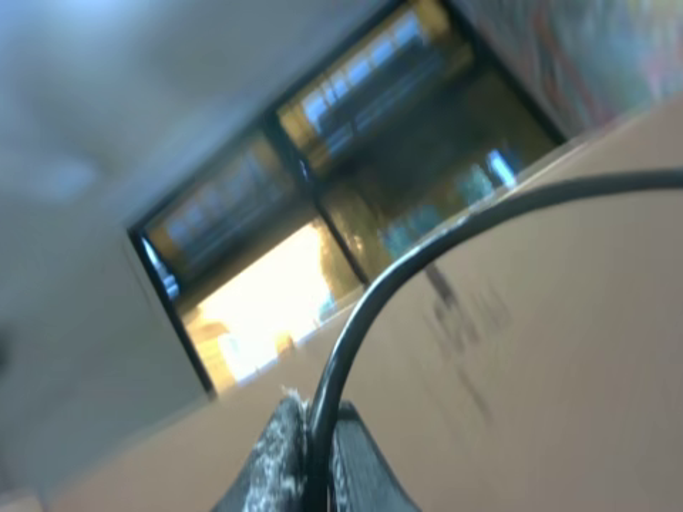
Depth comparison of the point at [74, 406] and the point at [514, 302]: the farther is the point at [74, 406].
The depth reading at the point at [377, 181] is 2.41 meters.
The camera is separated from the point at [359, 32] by 2.45 meters.
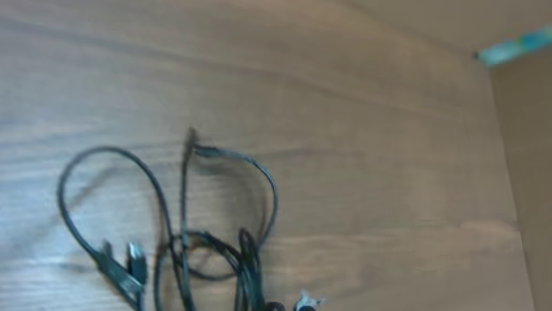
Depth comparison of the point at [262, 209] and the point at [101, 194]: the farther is the point at [262, 209].
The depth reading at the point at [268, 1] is 0.59 meters.
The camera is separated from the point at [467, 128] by 0.87 meters.
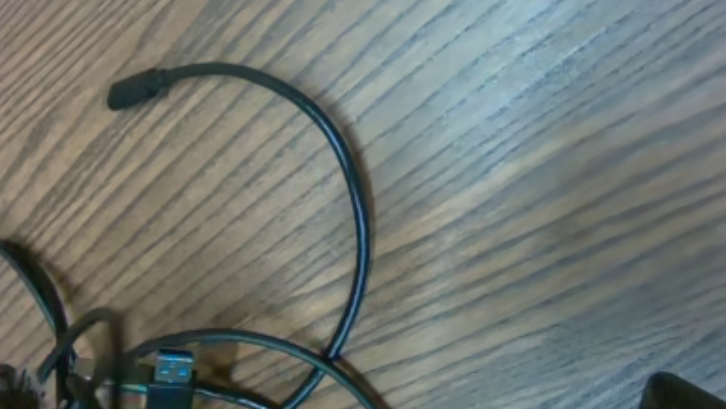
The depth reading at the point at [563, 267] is 0.20 meters.
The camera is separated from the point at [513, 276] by 0.20 meters.
